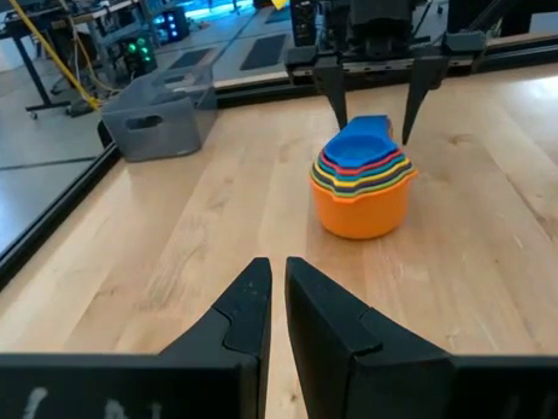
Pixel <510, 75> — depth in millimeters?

About 608 millimeters

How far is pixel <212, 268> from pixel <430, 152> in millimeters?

About 280 millimeters

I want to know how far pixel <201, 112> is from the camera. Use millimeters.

About 578 millimeters

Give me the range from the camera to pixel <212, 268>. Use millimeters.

About 348 millimeters

